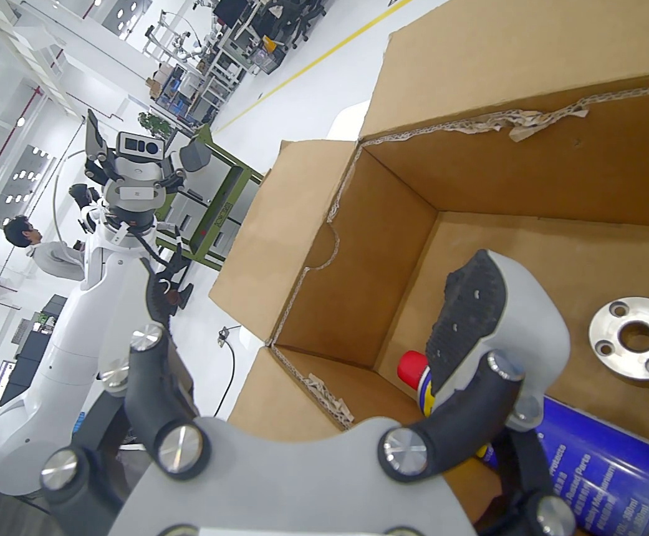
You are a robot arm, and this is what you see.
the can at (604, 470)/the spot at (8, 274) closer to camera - the can at (604, 470)
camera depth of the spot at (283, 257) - 31.5 cm
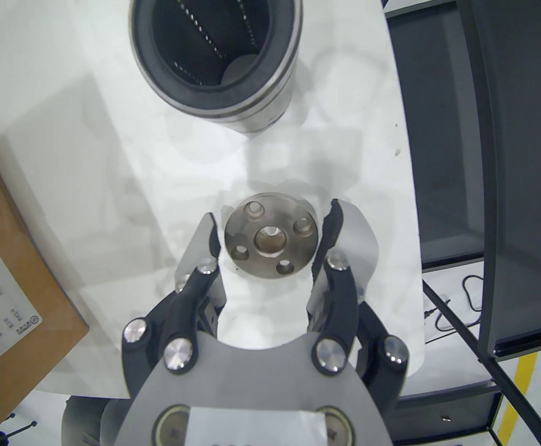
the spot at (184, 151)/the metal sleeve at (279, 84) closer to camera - the metal sleeve at (279, 84)
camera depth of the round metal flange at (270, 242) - 11.8 cm
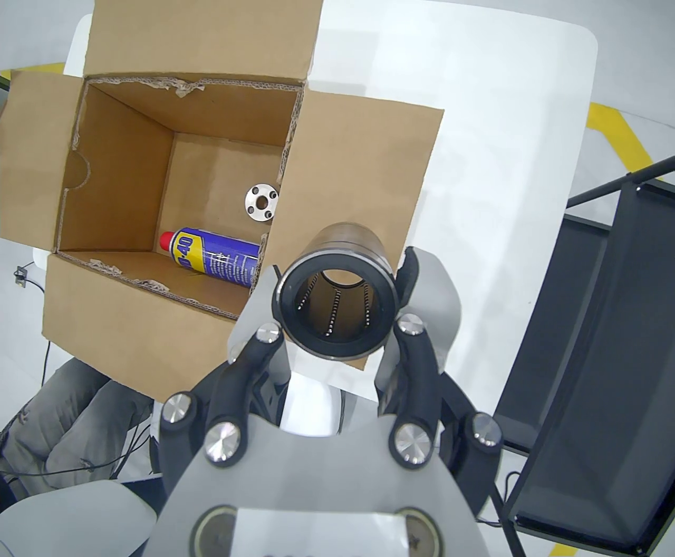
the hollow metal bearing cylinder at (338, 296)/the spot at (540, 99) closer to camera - the hollow metal bearing cylinder at (338, 296)
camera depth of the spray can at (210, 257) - 35.4 cm
